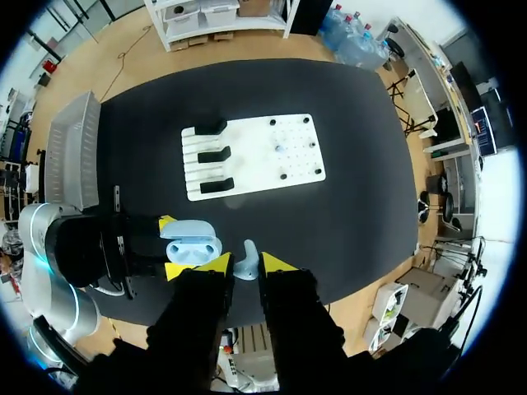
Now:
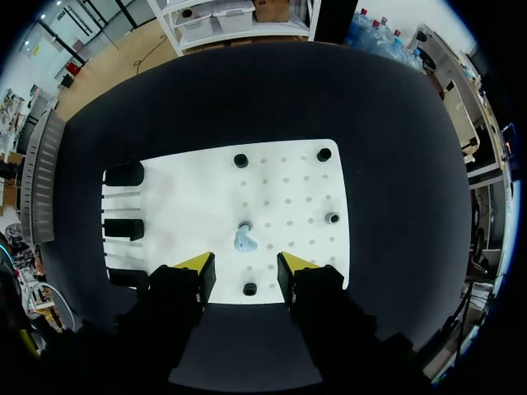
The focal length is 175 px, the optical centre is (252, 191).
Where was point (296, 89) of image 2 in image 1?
[291, 90]
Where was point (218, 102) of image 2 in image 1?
[254, 95]
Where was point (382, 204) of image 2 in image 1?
[335, 142]
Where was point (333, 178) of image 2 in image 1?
[310, 130]
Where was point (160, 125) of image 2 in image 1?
[222, 105]
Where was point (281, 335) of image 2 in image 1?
[300, 208]
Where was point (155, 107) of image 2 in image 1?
[214, 94]
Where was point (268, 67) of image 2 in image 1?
[276, 78]
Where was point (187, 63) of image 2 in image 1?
[227, 69]
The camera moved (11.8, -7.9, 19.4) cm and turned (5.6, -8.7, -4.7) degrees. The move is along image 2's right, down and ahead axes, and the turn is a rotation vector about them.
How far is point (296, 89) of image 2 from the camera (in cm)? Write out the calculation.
In image 1: (291, 90)
Lens distortion: too large to triangulate
Depth ≈ 17.8 cm
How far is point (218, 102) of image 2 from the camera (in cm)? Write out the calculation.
In image 1: (254, 95)
Lens distortion: too large to triangulate
Depth ≈ 18.3 cm
